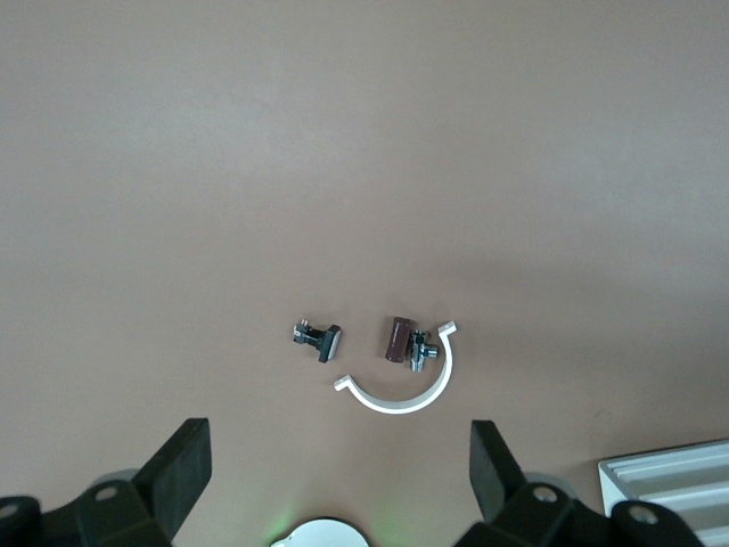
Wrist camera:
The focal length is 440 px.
depth of the spot at (669, 253)
Measure in metres.

0.620 m.

What depth does the camera see the spot at (365, 464) at (metres)?

0.695 m.

How far does the spot at (608, 481) lie from the point of view of this shot (metres)?

0.645 m.

From the camera, how far is the spot at (707, 439) (metres)?

0.674 m.

i need the depth for the spot at (344, 402)
Measure in metres.

0.676 m.

Camera-to-spot at (336, 147) range (metres)?

0.603 m.

Is the spot at (408, 442) less than 1 m from the camera?

Yes.

